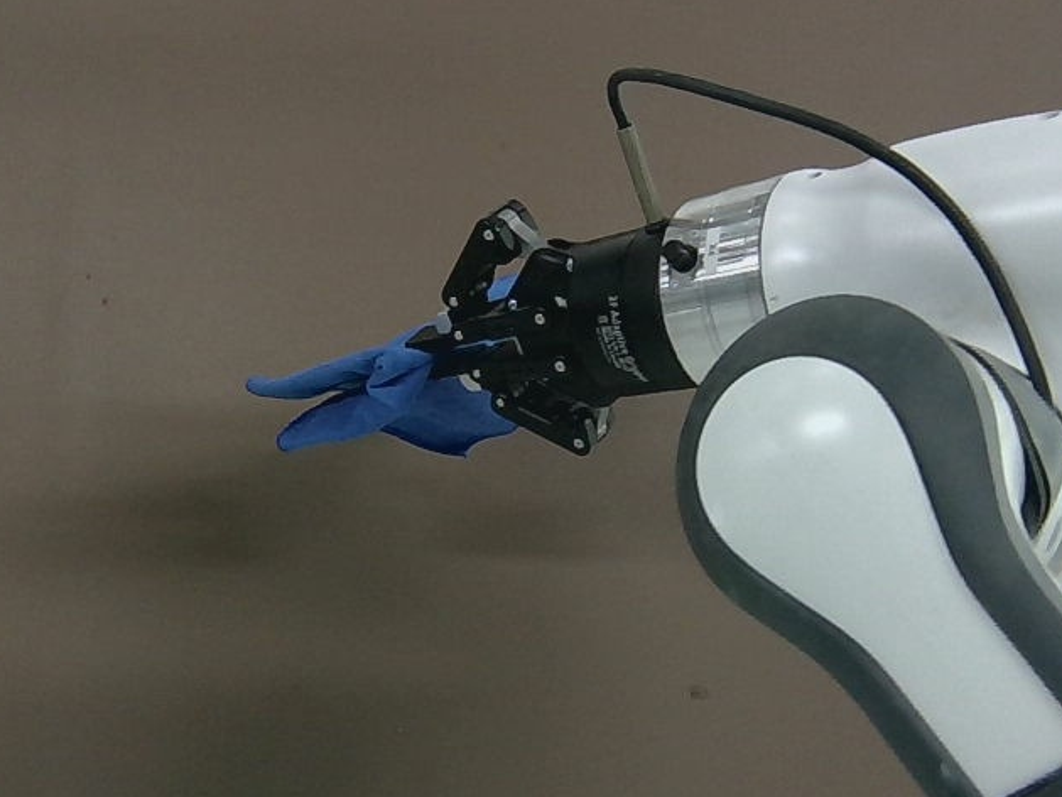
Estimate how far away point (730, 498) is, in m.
0.34
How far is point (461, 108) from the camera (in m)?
0.88
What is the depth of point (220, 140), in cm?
87.6
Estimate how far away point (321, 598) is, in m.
0.84
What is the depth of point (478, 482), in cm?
84.8
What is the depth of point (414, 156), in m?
0.88
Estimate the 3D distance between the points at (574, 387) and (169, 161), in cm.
45.9
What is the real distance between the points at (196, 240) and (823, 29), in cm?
50.2
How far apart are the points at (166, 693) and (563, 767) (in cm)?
29.2
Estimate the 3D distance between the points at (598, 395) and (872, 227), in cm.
18.1
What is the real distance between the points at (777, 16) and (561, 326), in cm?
46.7
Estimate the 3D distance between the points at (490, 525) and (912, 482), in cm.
54.5
